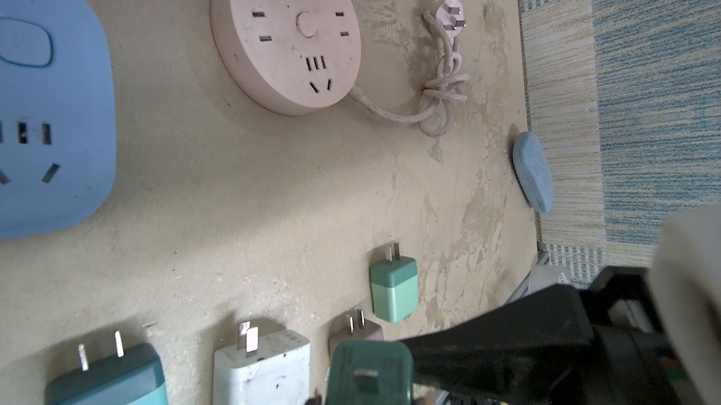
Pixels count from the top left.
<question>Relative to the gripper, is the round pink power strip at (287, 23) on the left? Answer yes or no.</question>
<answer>Yes.</answer>
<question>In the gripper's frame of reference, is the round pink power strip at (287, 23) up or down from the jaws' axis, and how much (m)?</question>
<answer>The up/down offset of the round pink power strip at (287, 23) from the tool axis, in the gripper frame, is 0.088 metres up.</answer>
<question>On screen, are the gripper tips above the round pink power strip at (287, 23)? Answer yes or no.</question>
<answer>No.</answer>
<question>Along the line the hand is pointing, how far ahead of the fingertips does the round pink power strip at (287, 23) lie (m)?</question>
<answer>The remaining forward travel before the fingers are even with the round pink power strip at (287, 23) is 0.152 metres.</answer>
